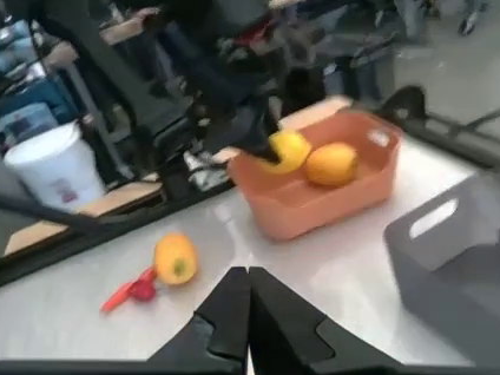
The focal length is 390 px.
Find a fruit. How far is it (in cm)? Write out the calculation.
Location: (173, 249)
Opposite edges: (175, 232), (175, 284)
Apparent size = 284 - 232 = 52 px
Real size ≈ 6.6 cm
Distance = focal length · real size / apparent size = 390 · 6.6 / 52 = 49.5 cm
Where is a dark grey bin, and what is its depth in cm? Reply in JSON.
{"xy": [491, 270], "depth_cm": 36.4}
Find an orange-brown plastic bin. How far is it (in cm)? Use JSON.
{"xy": [297, 217], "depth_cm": 46.9}
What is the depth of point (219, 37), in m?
0.379
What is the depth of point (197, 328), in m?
0.069
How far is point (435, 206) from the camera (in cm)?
35.5
